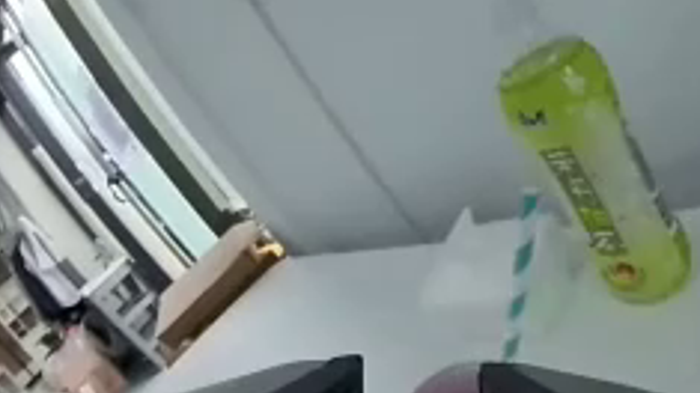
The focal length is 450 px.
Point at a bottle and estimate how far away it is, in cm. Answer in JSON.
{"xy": [558, 96], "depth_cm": 22.5}
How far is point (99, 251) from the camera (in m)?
3.120
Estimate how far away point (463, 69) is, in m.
0.508
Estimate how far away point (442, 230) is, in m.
0.682
